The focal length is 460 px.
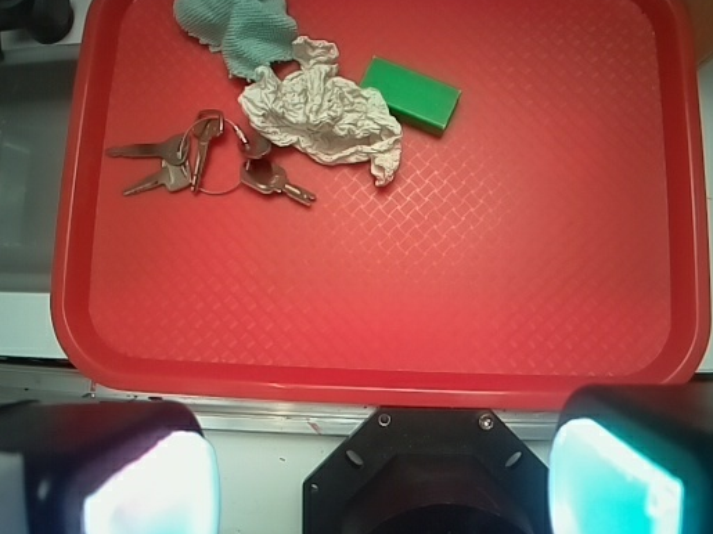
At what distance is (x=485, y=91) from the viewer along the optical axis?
0.294m

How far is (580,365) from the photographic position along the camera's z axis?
27.6 cm

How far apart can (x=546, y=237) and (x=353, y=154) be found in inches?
5.23

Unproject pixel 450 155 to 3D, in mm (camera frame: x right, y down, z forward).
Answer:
(60, -72, 291)

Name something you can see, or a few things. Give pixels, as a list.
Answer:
- blue cloth (234, 11)

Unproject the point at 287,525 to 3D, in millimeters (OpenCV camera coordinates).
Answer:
(-44, 162, 282)

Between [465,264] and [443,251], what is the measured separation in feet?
0.053

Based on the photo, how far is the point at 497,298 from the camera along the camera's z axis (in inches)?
11.10

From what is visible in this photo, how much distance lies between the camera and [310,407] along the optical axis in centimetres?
28.6

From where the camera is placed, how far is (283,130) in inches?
11.47

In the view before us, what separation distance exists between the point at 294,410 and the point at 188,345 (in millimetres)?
78

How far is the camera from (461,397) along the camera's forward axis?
0.861 feet

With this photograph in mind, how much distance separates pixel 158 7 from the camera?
1.025 feet

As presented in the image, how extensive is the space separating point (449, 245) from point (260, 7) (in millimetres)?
195

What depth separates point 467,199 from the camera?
11.36 inches
